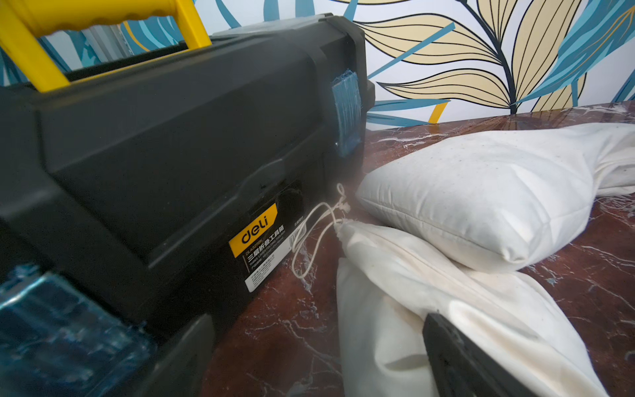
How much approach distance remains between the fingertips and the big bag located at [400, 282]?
0.025 m from the fingertips.
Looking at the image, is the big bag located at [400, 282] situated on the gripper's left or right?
I'm going with right.
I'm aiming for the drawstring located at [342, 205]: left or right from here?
Should be right.
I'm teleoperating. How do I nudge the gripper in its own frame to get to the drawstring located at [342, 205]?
Move the gripper 0.033 m to the right, 0.051 m down and 0.190 m forward.
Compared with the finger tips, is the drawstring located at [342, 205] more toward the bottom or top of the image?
The drawstring located at [342, 205] is nearer the top of the image than the finger tips.
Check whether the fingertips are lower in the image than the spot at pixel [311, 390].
No.
